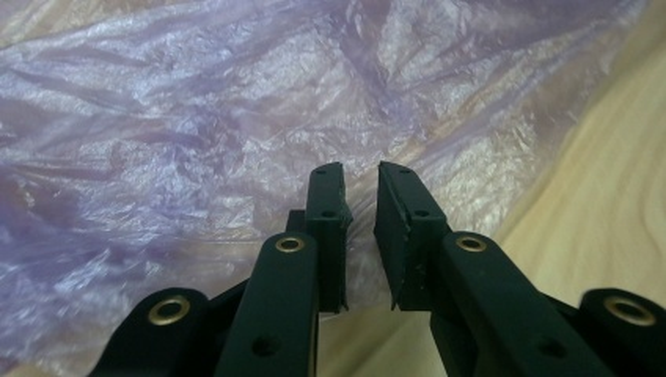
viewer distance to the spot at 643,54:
13.8 cm
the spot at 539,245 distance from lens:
10.6 cm
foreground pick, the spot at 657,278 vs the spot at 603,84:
the spot at 657,278
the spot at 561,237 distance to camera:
10.7 cm
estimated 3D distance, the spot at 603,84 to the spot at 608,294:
10.8 cm
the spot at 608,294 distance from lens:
6.2 cm
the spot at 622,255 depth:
10.4 cm
